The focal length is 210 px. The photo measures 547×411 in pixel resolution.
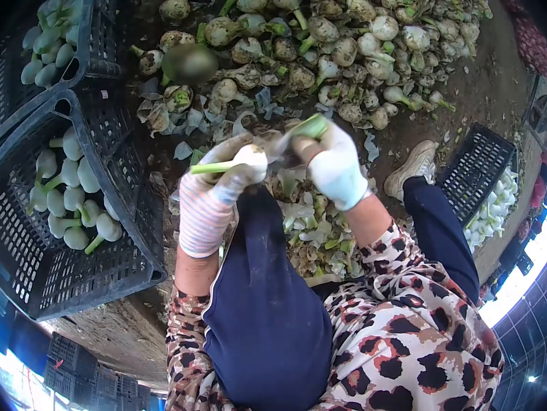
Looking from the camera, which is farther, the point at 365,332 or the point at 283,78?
the point at 283,78

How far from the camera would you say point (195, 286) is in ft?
0.87

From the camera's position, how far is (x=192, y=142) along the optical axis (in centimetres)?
40.5

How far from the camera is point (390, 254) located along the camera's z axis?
0.29 m

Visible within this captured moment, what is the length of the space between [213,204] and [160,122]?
23.6cm

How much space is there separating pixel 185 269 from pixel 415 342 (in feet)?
0.94

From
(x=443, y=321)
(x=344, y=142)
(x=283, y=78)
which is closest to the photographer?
(x=443, y=321)

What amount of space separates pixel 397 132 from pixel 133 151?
680 millimetres

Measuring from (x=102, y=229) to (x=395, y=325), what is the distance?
49.5 centimetres

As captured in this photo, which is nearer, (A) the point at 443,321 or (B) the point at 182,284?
(A) the point at 443,321

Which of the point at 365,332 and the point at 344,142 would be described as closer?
the point at 365,332

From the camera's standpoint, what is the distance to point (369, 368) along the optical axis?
0.13 meters

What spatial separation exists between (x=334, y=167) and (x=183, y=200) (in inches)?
7.21

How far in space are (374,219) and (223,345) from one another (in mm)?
248

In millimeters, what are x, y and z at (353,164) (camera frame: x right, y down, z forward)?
(104, -53, 257)

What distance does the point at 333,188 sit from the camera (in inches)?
10.35

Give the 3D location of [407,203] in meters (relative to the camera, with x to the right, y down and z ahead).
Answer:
(0.391, -0.008, 0.523)

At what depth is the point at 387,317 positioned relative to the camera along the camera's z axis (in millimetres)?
174

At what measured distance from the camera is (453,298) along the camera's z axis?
14.5cm

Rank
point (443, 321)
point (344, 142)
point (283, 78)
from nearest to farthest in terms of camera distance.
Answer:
point (443, 321), point (344, 142), point (283, 78)

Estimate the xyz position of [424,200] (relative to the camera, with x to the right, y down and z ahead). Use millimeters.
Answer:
(406, -17, 461)

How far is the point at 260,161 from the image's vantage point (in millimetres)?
228

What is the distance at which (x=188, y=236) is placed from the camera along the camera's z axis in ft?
0.79
